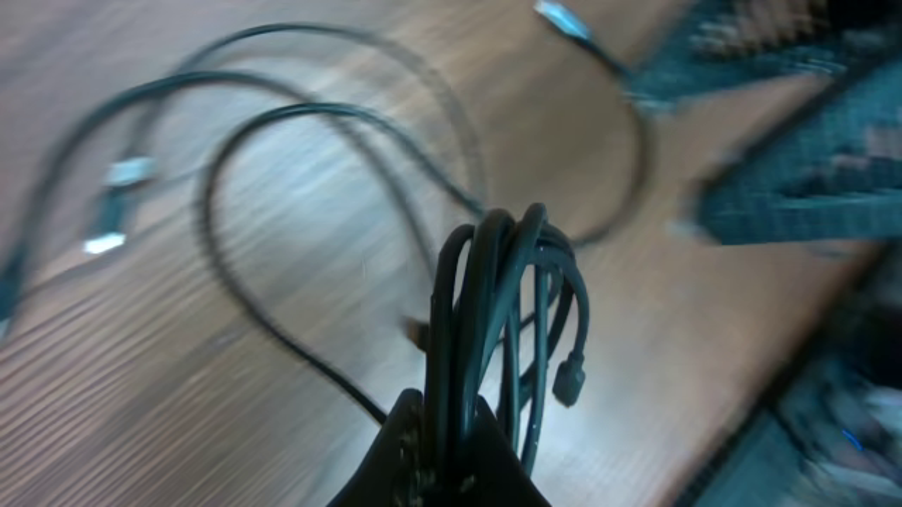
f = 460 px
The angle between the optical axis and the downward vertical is 18 deg.
